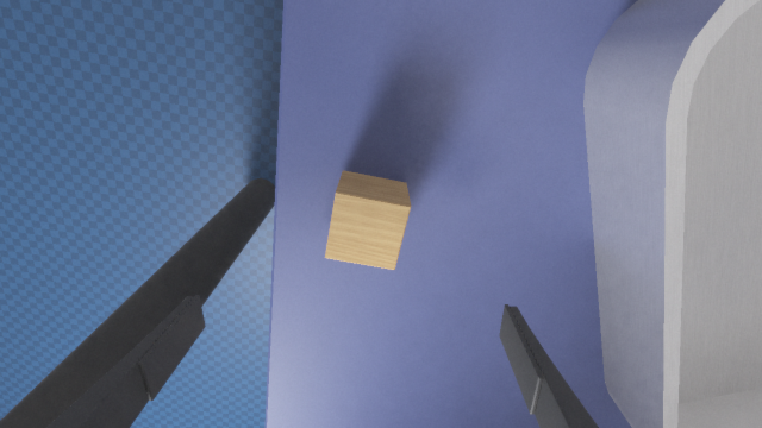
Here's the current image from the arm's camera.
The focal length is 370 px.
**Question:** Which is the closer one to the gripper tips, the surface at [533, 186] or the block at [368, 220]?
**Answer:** closer: the block at [368, 220]

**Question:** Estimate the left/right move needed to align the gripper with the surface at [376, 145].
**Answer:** 0.5 cm to the right, approximately.

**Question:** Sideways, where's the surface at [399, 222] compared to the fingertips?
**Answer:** It's 1.8 cm to the right.

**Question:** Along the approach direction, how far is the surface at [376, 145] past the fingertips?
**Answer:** Approx. 10.2 cm.

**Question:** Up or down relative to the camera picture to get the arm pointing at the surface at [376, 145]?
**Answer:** It has to go up to point at the surface at [376, 145].

